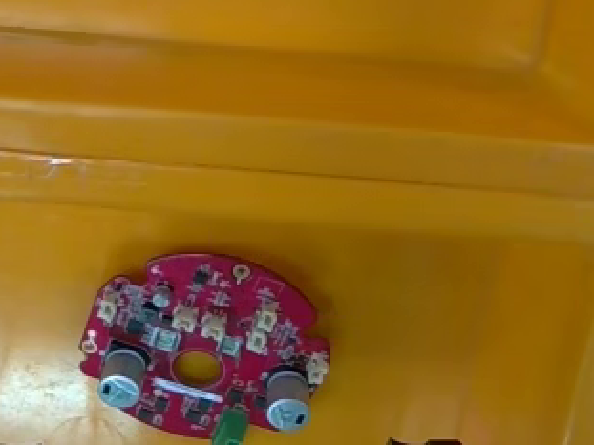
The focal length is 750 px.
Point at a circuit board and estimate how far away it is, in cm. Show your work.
Location: (247, 325)
Opposite edges: (91, 317), (326, 376)
Span in pixels = √((326 - 91)² + (376 - 317)²) = 242 px
Real span ≈ 9.1 cm
Distance from the camera = focal length × real span / span in pixels = 750 × 9.1 / 242 = 28.2 cm
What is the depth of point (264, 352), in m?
0.282
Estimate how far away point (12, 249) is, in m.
0.282
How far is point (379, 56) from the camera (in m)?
0.261
